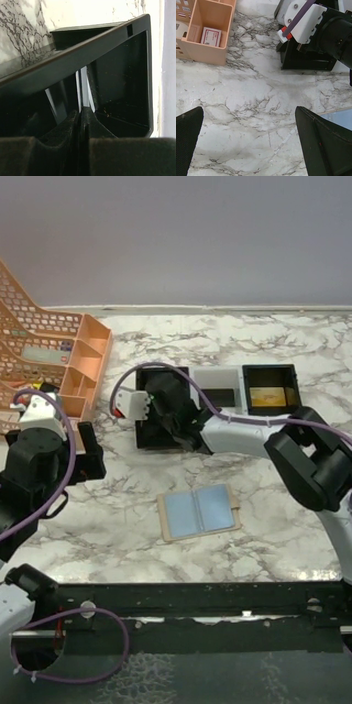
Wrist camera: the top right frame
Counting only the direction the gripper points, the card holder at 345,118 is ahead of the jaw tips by 9.7 centimeters.
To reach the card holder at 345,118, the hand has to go right.
